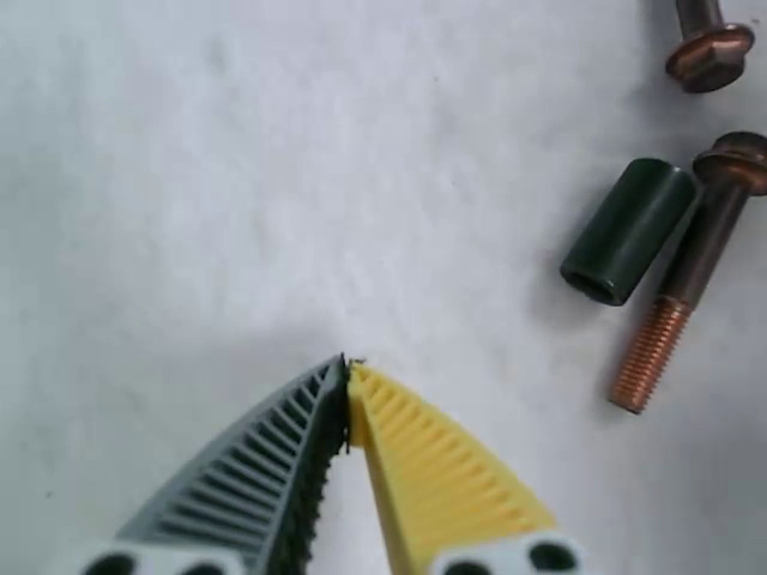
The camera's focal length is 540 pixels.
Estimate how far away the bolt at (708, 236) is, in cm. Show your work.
Real span ≈ 7.1 cm
Opposite edges: (648, 401), (746, 133)
Span in pixels = sqrt((746 - 648)^2 + (401 - 133)^2) = 285 px
Distance = focal length * real span / span in pixels = 540 * 7.1 / 285 = 13.5 cm
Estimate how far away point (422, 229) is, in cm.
14.5
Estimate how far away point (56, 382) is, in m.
0.143
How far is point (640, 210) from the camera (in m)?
0.129
